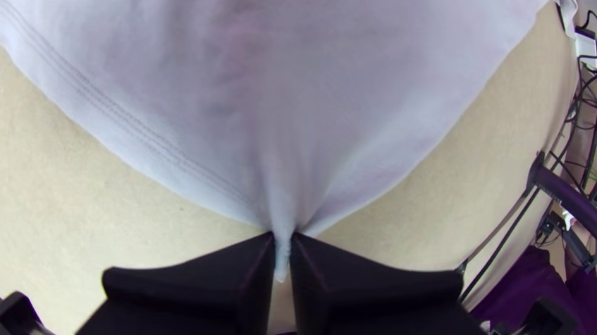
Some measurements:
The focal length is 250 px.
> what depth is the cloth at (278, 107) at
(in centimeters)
9.0 cm
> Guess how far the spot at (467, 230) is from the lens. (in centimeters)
18.2 cm
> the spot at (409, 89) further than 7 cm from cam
yes
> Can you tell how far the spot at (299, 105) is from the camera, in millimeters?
92 mm
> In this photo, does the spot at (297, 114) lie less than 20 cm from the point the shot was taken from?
yes
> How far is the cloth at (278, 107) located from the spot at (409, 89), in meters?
0.061 m
